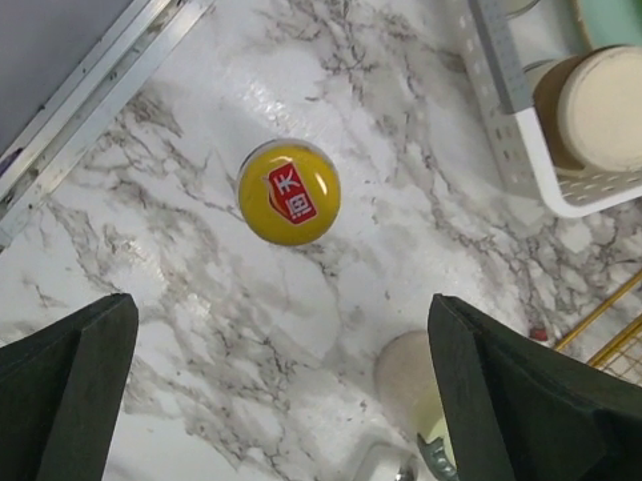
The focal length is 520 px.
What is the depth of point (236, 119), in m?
0.350
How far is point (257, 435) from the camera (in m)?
0.376
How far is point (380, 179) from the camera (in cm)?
35.8
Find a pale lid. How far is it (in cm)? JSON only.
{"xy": [622, 104], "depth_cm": 26.9}
